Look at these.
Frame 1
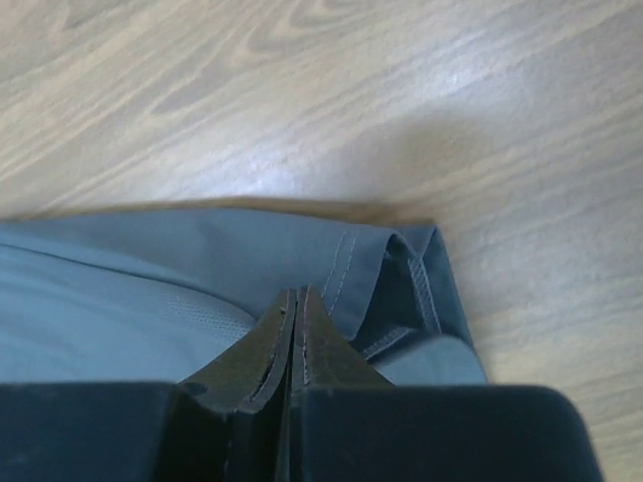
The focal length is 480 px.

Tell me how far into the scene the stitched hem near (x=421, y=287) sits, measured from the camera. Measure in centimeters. 21.3 cm
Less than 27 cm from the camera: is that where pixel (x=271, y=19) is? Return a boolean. True
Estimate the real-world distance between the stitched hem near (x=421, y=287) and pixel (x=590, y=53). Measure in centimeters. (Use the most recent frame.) 11.4 cm
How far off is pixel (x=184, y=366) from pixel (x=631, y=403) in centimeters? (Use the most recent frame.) 21.4 cm
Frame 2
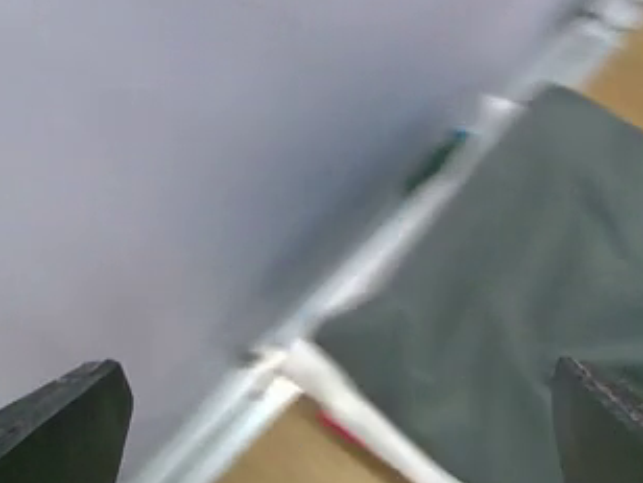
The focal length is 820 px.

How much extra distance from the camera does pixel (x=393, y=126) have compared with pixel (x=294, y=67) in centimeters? 11.3 cm
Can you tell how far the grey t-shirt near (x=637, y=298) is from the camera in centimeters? 37.2 cm
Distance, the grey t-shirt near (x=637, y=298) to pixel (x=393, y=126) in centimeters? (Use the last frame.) 19.5 cm
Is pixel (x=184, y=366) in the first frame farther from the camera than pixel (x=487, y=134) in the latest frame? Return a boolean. False
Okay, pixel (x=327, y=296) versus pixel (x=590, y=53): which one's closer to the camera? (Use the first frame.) Pixel (x=590, y=53)
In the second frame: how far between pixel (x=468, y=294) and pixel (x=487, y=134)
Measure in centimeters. 10.1 cm
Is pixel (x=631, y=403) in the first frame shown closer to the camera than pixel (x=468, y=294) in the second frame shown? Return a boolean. True
